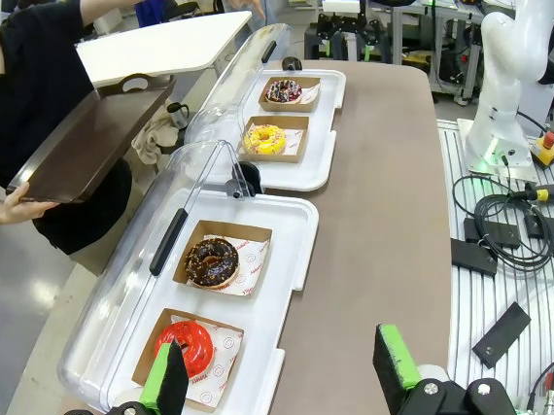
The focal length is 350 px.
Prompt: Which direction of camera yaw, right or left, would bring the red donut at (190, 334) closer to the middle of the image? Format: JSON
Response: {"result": "left"}

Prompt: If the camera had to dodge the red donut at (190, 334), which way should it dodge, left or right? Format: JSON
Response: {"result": "right"}

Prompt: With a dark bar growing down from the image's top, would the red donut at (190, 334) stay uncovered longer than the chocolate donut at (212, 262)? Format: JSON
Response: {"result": "yes"}

